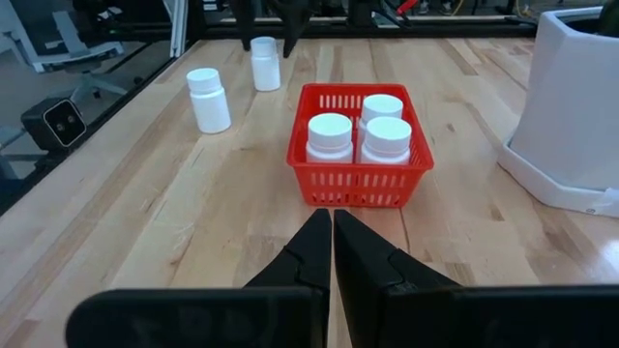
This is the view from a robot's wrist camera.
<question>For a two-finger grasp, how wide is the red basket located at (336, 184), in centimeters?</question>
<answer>Approximately 11.1 cm.</answer>
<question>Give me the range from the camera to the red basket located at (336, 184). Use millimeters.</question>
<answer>Approximately 260 mm.</answer>
